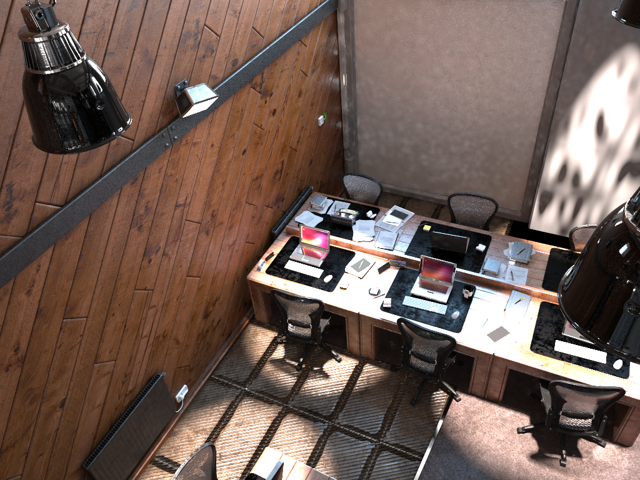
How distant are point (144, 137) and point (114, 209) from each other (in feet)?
2.04

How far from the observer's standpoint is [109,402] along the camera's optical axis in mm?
4755

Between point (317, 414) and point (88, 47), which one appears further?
point (317, 414)

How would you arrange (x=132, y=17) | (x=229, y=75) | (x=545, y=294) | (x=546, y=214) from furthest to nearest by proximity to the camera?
(x=546, y=214), (x=545, y=294), (x=229, y=75), (x=132, y=17)

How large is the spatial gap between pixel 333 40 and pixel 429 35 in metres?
1.20

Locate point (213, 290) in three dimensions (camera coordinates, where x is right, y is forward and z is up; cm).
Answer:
(-113, 586, -54)

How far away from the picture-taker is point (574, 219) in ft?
23.1

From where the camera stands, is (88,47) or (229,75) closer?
(88,47)

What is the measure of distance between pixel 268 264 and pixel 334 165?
2.33 metres

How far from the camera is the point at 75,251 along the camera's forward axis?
13.1 feet

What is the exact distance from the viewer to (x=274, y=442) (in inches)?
217

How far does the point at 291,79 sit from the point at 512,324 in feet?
11.7

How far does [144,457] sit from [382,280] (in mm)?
2984

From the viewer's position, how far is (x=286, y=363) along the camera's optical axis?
20.4 ft

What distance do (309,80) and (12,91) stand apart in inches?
157

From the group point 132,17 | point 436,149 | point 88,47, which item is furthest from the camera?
point 436,149

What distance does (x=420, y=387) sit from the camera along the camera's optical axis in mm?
5736

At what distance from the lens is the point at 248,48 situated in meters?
5.38

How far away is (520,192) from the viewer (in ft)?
24.7

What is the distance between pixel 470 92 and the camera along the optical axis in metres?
6.92

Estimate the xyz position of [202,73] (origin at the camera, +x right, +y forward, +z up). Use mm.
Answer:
(-1022, 4836, 1453)

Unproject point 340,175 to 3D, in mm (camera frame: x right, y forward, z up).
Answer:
(319, 8446, 976)
